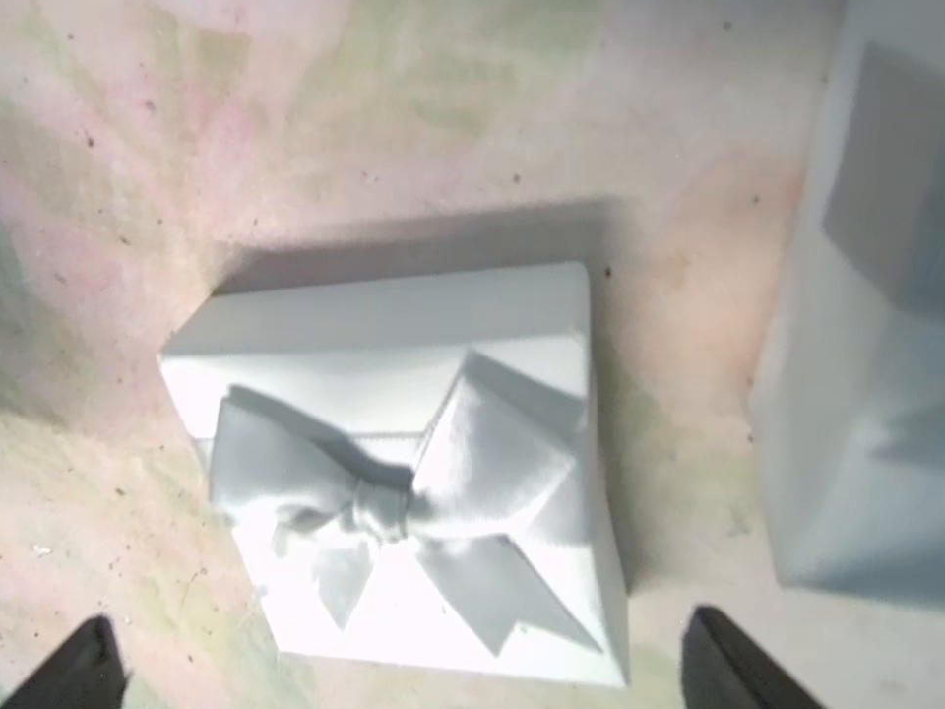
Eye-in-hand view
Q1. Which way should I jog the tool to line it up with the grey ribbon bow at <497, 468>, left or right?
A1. right

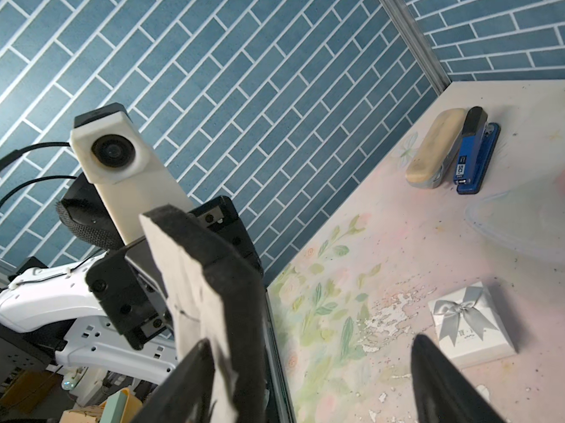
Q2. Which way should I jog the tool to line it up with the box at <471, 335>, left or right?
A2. right

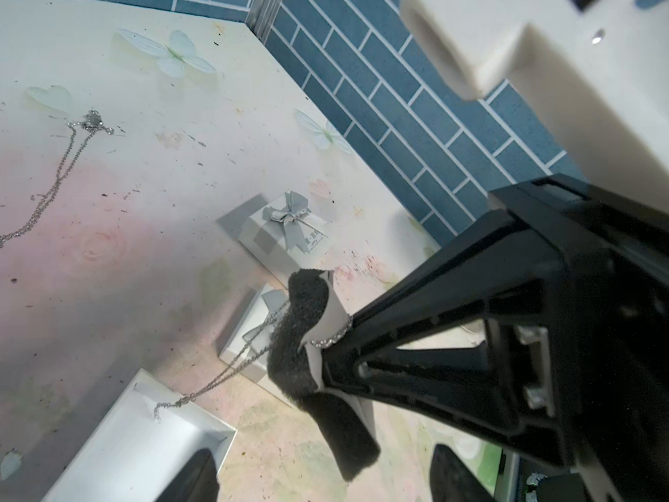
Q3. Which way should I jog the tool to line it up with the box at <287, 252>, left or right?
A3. left

